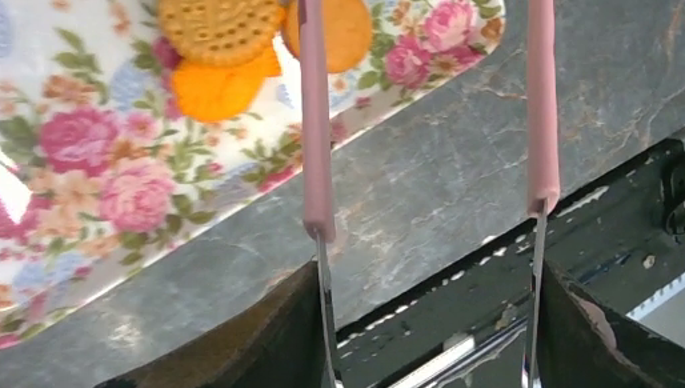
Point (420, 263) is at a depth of 345 mm.
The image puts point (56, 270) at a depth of 276 mm.
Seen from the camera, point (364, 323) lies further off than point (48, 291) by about 66 mm.
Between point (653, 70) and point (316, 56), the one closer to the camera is point (316, 56).
